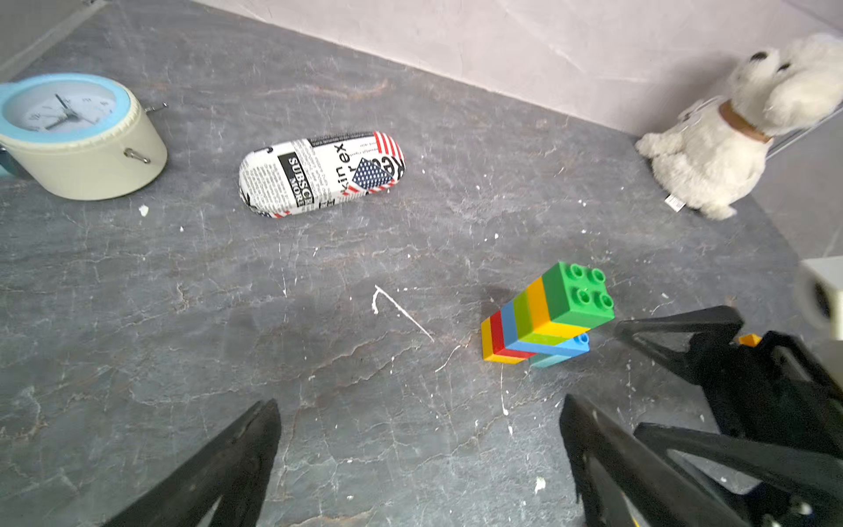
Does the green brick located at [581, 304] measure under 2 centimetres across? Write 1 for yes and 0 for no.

0

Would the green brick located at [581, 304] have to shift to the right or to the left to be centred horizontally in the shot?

Left.

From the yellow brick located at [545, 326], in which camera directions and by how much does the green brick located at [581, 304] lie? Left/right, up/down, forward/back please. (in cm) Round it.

Right: 1 centimetre, then up: 2 centimetres, then back: 2 centimetres.

